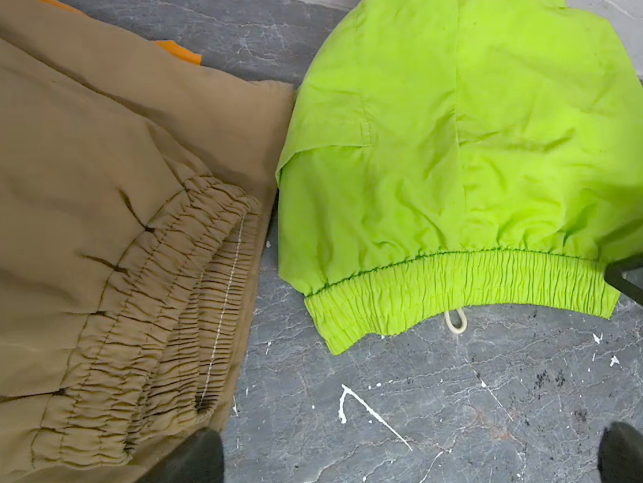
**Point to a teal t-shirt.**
I can't answer that: there isn't a teal t-shirt in the photo.

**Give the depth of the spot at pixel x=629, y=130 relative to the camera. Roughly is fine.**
Somewhere near 12 inches.

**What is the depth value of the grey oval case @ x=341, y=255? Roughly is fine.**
I can't answer that: there isn't a grey oval case in the photo.

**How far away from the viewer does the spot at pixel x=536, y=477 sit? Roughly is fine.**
I'd say 11 inches.

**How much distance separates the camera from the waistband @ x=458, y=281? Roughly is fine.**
It's 12 inches away.

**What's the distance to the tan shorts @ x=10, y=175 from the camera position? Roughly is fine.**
10 inches from the camera.

